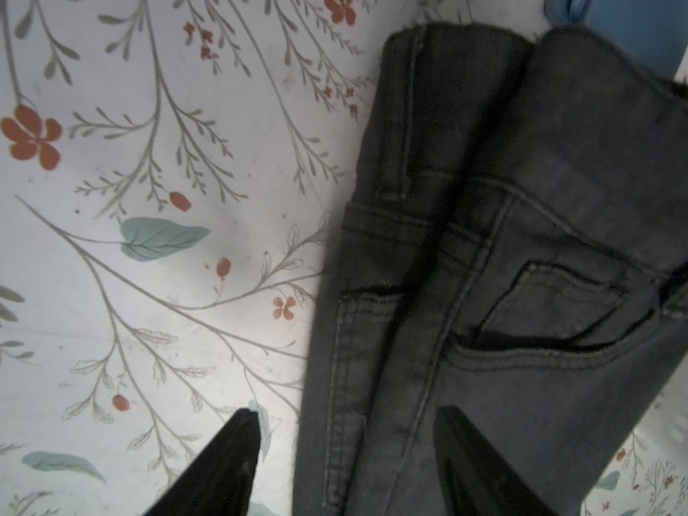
(1) gripper pushed 30 millimetres where it points... still short of the white perforated plastic basket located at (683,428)?
Solution: yep
(2) Can you confirm the white perforated plastic basket lies to the right of the end effector?
Solution: yep
(3) how far up or down should you move the gripper, in its own frame, to line up on the white perforated plastic basket, in mm?
Solution: 98 millimetres down
